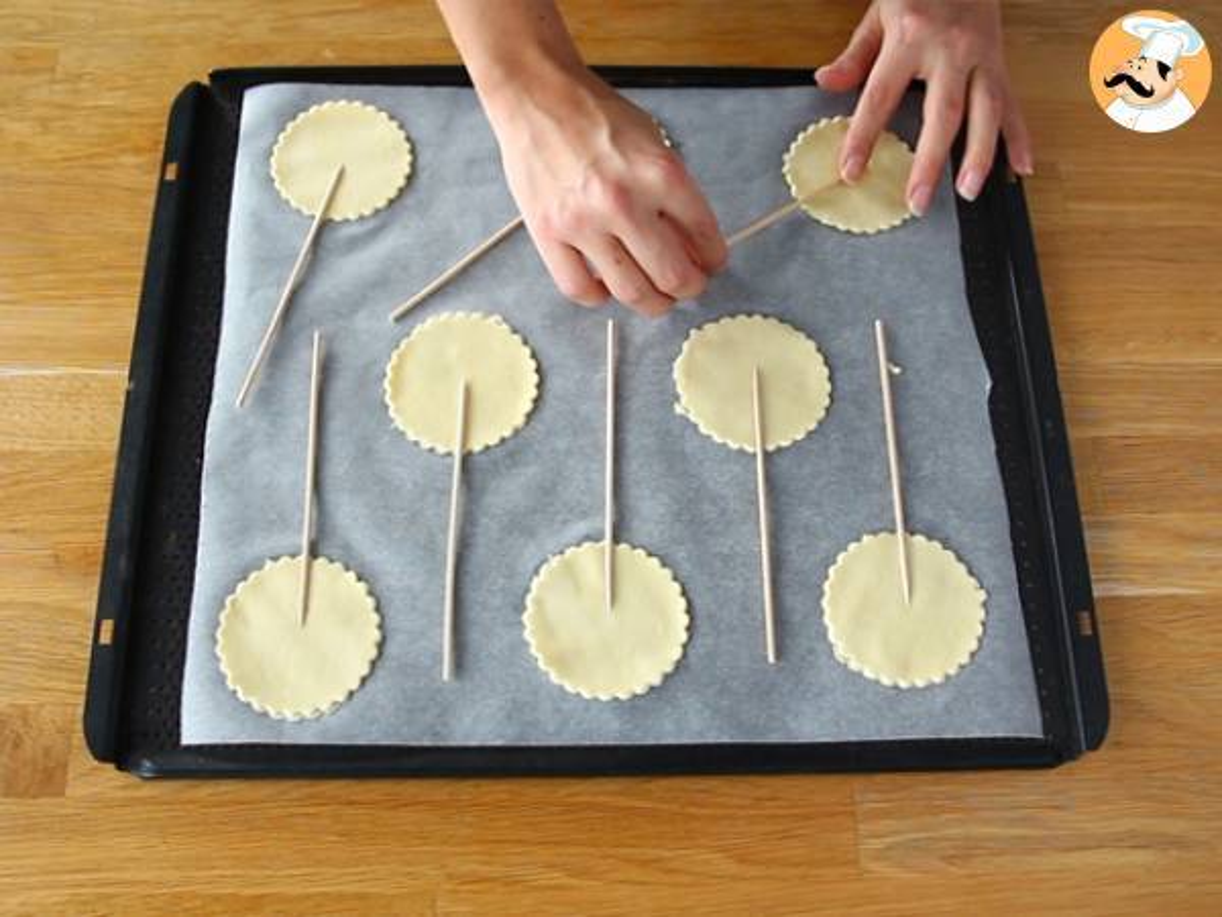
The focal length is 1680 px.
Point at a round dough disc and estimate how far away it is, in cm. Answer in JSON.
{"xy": [601, 634], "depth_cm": 75.6}
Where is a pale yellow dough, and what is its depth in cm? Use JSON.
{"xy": [294, 649], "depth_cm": 75.2}
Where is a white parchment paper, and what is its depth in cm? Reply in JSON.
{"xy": [567, 451], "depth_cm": 79.0}
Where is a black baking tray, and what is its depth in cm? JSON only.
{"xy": [182, 424], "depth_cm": 80.0}
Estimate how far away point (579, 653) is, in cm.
75.1
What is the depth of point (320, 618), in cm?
75.7
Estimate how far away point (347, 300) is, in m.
0.82
